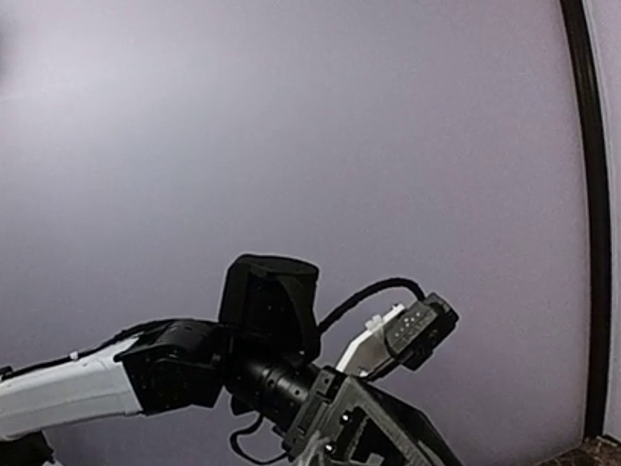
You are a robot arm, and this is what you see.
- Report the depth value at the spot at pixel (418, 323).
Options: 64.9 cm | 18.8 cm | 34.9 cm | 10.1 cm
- 34.9 cm
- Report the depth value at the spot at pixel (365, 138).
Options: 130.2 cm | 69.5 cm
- 69.5 cm
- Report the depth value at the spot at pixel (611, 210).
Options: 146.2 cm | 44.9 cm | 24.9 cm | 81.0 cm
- 81.0 cm
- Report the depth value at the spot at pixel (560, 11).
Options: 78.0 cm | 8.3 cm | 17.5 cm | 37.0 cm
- 78.0 cm
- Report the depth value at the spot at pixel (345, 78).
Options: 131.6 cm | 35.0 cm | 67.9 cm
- 67.9 cm
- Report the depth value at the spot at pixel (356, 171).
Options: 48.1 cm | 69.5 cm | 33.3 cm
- 69.5 cm
